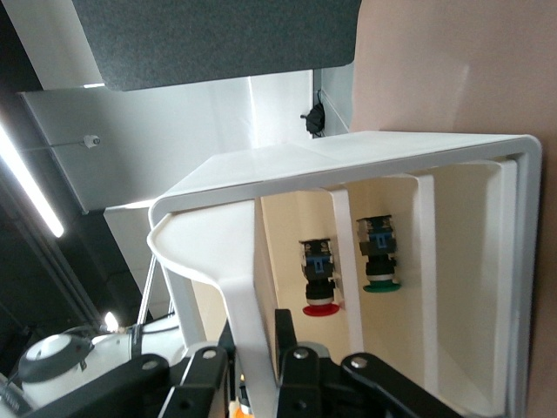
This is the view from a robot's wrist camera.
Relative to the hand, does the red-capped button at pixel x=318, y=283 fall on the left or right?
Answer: Hmm, right.
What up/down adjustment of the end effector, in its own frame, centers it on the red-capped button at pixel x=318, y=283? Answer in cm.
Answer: It's 2.6 centimetres down in the gripper's frame.
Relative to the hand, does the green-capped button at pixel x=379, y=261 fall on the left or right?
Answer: Hmm, right.
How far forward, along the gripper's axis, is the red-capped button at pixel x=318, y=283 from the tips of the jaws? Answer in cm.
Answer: About 18.1 centimetres.
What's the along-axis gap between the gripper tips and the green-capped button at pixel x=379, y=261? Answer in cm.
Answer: I'd say 18.5 centimetres.
